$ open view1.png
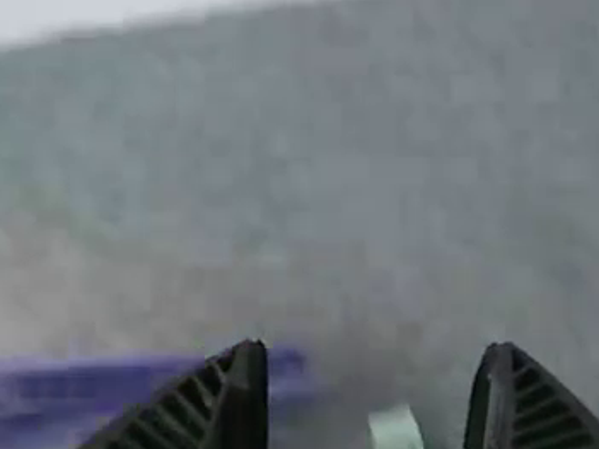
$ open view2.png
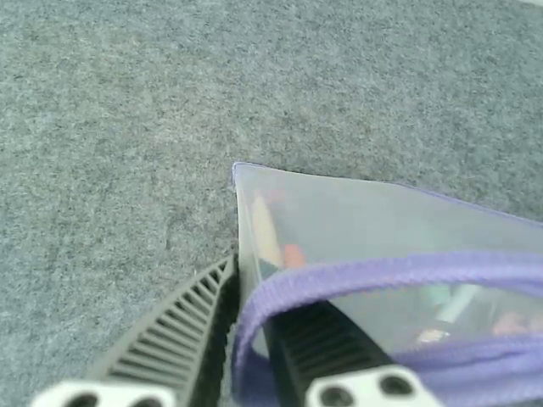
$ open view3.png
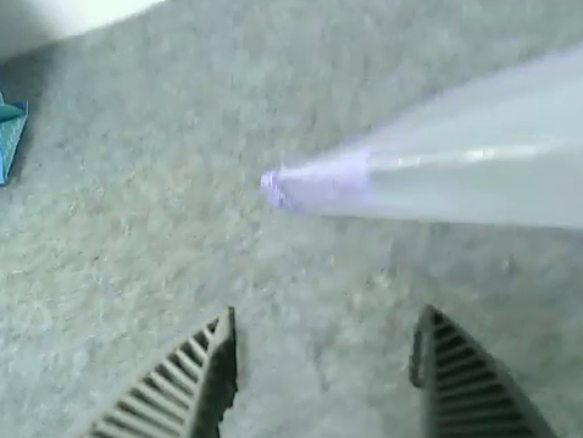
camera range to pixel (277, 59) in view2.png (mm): 335
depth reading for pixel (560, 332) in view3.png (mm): 248
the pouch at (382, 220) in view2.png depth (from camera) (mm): 282
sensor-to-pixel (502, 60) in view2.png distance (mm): 392
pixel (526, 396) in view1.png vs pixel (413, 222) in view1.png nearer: pixel (526, 396) in view1.png
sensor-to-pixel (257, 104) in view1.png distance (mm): 419
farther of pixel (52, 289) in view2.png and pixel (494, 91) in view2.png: pixel (494, 91) in view2.png
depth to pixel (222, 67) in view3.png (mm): 401
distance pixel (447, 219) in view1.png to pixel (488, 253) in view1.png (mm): 26
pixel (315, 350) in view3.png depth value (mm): 273
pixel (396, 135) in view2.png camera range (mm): 336
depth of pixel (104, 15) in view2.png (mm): 313
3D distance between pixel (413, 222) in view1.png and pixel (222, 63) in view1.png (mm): 176
